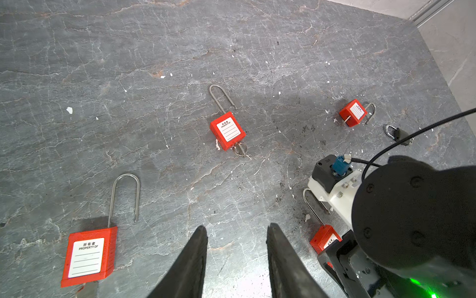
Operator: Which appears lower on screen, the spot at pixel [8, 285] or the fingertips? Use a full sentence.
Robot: The spot at pixel [8, 285] is lower in the shot.
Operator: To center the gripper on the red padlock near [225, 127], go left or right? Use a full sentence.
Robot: To line up with the red padlock near [225, 127], the gripper must shift left.
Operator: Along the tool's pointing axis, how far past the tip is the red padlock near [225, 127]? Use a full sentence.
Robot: Ignoring sideways offset, the red padlock near [225, 127] is ahead of the fingertips along the gripper's pointing direction by 17.7 centimeters.
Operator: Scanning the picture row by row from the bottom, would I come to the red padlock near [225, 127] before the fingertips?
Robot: No.
